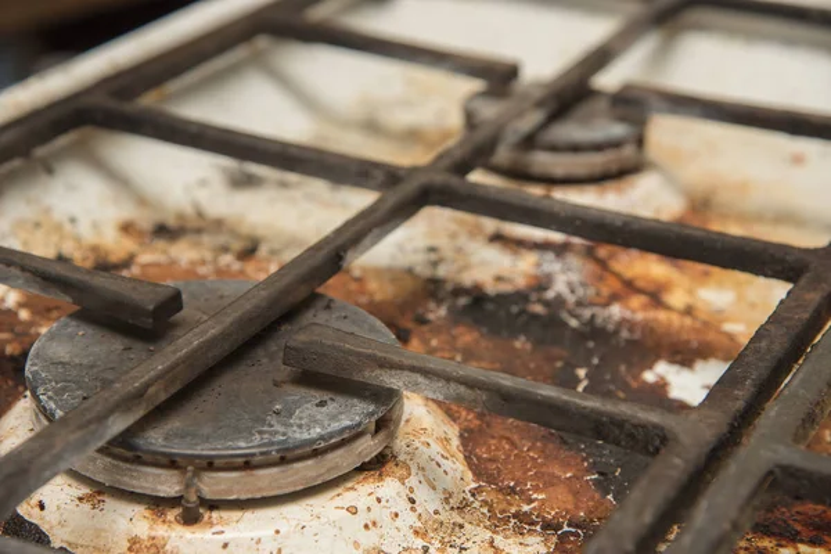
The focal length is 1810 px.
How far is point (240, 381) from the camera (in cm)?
37.5
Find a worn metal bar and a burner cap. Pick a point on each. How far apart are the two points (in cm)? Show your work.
Worn metal bar: at (482, 388), depth ≈ 34.7 cm
Burner cap: at (223, 403), depth ≈ 36.7 cm
Offset in the image plane ≈ 5.2 cm
Depth offset = 36.7 - 34.7 = 2.0 cm
Straight-line distance = sqrt(offset in the image plane^2 + depth offset^2) = sqrt(5.2^2 + 2.0^2) = 5.6 cm
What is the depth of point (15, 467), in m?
0.323
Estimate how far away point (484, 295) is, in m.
0.463
